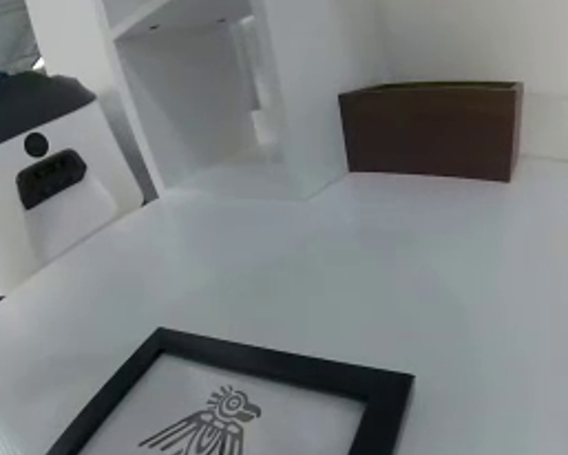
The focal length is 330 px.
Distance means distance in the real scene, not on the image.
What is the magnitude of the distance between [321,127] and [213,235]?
0.169m

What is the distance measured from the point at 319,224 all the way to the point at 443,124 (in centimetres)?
17.2

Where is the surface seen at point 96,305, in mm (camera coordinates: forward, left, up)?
(287, 171, -63)

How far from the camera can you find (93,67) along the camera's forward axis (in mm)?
940

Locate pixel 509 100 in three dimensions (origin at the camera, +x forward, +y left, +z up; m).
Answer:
(0.279, -0.208, 0.134)

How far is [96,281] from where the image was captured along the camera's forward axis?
1.097 feet

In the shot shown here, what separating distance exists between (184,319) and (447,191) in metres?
0.273

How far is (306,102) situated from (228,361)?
0.289 metres

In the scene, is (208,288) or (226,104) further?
(226,104)

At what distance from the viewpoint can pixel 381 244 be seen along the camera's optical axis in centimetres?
25.5

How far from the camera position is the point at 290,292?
0.226 m

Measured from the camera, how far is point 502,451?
9.1 centimetres

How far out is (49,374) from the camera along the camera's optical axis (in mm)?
216

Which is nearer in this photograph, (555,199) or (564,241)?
(564,241)

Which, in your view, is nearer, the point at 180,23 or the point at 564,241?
the point at 564,241

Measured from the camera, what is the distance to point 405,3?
1.385 ft

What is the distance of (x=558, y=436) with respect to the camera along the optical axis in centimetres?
8.7

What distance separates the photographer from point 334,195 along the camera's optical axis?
371 mm

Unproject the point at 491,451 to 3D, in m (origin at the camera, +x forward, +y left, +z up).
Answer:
(0.093, -0.079, -0.084)

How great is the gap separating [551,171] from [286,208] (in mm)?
316

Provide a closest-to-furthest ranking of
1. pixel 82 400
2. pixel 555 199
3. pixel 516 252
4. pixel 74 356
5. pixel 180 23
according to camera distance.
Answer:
pixel 82 400 < pixel 516 252 < pixel 74 356 < pixel 555 199 < pixel 180 23

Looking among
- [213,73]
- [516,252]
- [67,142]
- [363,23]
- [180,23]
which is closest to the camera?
[516,252]

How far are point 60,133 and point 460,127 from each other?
788mm
